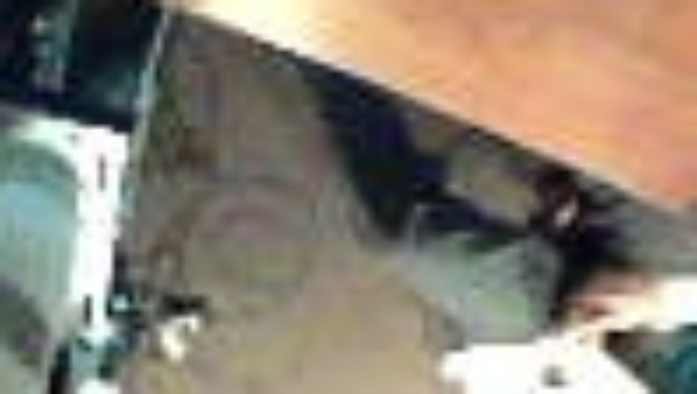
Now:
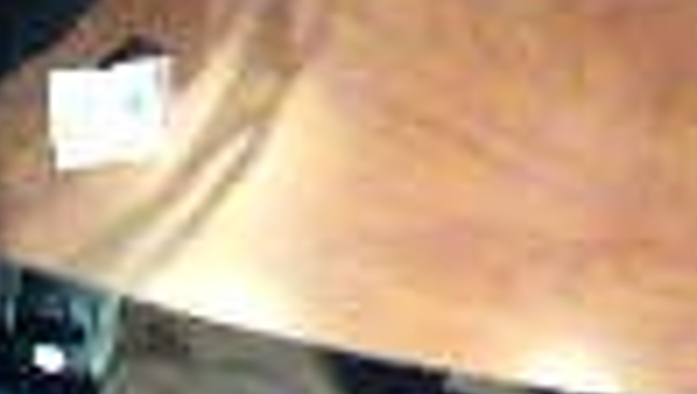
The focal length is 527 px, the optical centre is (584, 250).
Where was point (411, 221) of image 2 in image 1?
out of view
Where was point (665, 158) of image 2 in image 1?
out of view
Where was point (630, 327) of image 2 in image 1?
[590, 98]
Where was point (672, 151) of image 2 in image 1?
out of view
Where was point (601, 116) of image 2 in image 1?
out of view
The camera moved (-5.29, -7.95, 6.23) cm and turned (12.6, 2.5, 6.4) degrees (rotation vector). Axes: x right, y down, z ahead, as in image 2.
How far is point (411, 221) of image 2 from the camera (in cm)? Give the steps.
Match in image 1: out of view, so can't triangulate
Estimated depth ~ 24.5 cm
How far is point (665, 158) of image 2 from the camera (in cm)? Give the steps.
Match in image 1: out of view, so can't triangulate
Estimated depth ~ 32.1 cm
